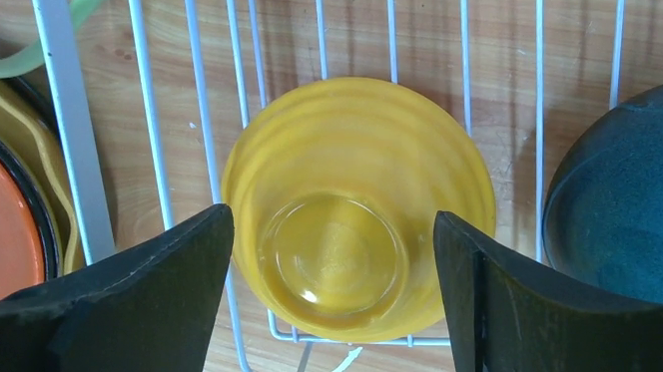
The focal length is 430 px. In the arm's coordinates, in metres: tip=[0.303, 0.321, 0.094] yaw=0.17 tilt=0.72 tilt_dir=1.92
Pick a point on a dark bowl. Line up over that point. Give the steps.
Dark bowl: at (659, 208)
Spot straight below the gripper: (331, 215)
Gap right in the image ≈ 0.106 m
Gap up in the image ≈ 0.004 m
Image right, in the arm's axes = (cos(yaw), sin(yaw)) = (cos(0.17), sin(0.17)) = (0.986, 0.169)
Image up, in the arm's axes = (-sin(yaw), cos(yaw)) = (-0.169, 0.986)
Move = gap right * image right + gap up * image up = 0.106 * (0.986, 0.169) + 0.004 * (-0.169, 0.986) = (0.104, 0.022) m
Target = tip + move = (0.303, 0.321) + (0.104, 0.022) = (0.407, 0.343) m
Length of the move = sqrt(0.104^2 + 0.022^2) = 0.106 m
Already lined up (within 0.02 m)? 0.106 >= 0.02, so no
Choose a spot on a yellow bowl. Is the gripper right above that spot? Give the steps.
Yellow bowl: at (353, 157)
Spot straight below the gripper: (331, 215)
Gap right in the image ≈ 0.006 m
Gap up in the image ≈ 0.019 m
Image right, in the arm's axes = (cos(yaw), sin(yaw)) = (cos(0.17), sin(0.17)) = (0.986, 0.169)
Image up, in the arm's axes = (-sin(yaw), cos(yaw)) = (-0.169, 0.986)
Move = gap right * image right + gap up * image up = 0.006 * (0.986, 0.169) + 0.019 * (-0.169, 0.986) = (0.003, 0.020) m
Target = tip + move = (0.303, 0.321) + (0.003, 0.020) = (0.306, 0.341) m
Length of the move = sqrt(0.003^2 + 0.020^2) = 0.02022 m
Lined up (within 0.02 m)? 0.02022 >= 0.02, so no
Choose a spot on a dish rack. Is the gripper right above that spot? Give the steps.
Dish rack: at (68, 101)
Spot straight below the gripper: (331, 215)
Gap right in the image ≈ -0.064 m
Gap up in the image ≈ 0.040 m
Image right, in the arm's axes = (cos(yaw), sin(yaw)) = (cos(0.17), sin(0.17)) = (0.986, 0.169)
Image up, in the arm's axes = (-sin(yaw), cos(yaw)) = (-0.169, 0.986)
Move = gap right * image right + gap up * image up = -0.064 * (0.986, 0.169) + 0.040 * (-0.169, 0.986) = (-0.070, 0.029) m
Target = tip + move = (0.303, 0.321) + (-0.070, 0.029) = (0.233, 0.350) m
Length of the move = sqrt((-0.070)^2 + 0.029^2) = 0.076 m
Lined up (within 0.02 m)? 0.076 >= 0.02, so no
